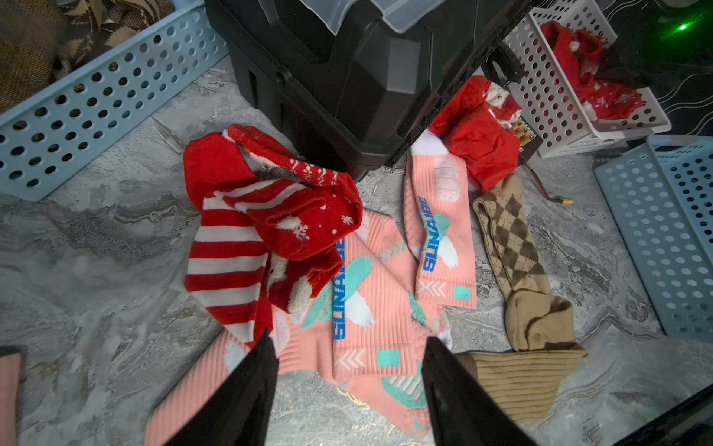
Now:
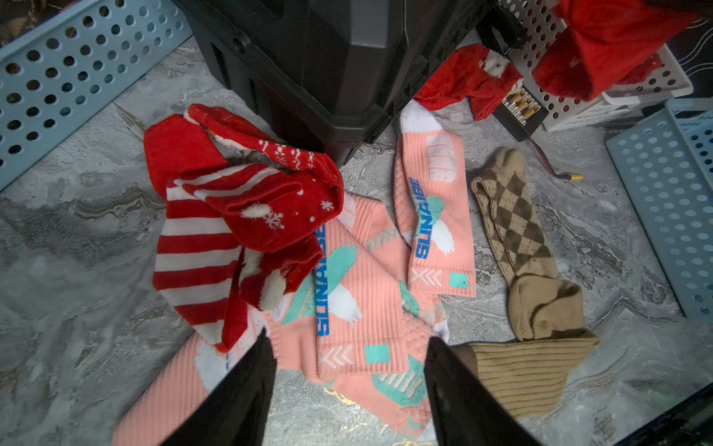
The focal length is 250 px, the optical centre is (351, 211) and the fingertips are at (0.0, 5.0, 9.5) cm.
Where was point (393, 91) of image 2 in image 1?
[413, 125]
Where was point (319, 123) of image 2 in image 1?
[348, 148]
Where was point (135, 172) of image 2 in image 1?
[169, 181]
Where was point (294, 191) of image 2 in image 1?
[318, 206]
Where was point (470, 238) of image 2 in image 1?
[472, 254]
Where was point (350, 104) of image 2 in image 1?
[377, 135]
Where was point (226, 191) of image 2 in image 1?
[260, 204]
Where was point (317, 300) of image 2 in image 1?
[335, 306]
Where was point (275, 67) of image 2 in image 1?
[312, 99]
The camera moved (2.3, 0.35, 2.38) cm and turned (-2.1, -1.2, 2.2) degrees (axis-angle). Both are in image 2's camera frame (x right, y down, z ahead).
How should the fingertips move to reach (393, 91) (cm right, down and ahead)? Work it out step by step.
Same point in image 1: (413, 125)
Lens distortion: small
Corrected for the turn = (413, 125) rotated by (2.1, 1.2, -2.2) degrees = (416, 112)
Shift in x = 416 − 393 = 23 px
Pixels from centre = 416 − 351 = 65 px
Depth = (focal length × move right − pixels from centre × move ahead) / shift = (250 × 2.3 − 65 × 2.38) / 23 = (575 − 154.7) / 23 = 420.3 / 23 = 18.3 cm
Right of the camera ≈ 3.1 cm
Down from the camera ≈ -8.2 cm
From the fingertips = (right, down, depth) − fingertips = (3.1, -8.2, 18.3) − (0.0, 5.0, 9.5) = (3.1, -13.2, 8.8) cm
Would the fingertips close on that exact spot? no
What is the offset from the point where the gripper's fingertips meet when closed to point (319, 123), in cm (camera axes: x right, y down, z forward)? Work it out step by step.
Same point in image 1: (348, 148)
Lens distortion: small
Corrected for the turn = (348, 148) rotated by (2.1, 1.2, -2.2) degrees = (351, 138)
Shift in x = 351 − 319 = 32 px
Pixels from centre = 351 − 351 = 0 px
Depth = (focal length × move right − pixels from centre × move ahead) / shift = (250 × 2.3 − 0 × 2.38) / 32 = (575 − 0) / 32 = 575 / 32 = 18.0 cm
Right of the camera ≈ -2.3 cm
Down from the camera ≈ -5.9 cm
From the fingertips = (right, down, depth) − fingertips = (-2.3, -5.9, 18.0) − (0.0, 5.0, 9.5) = (-2.3, -10.9, 8.5) cm
Would the fingertips close on that exact spot? no
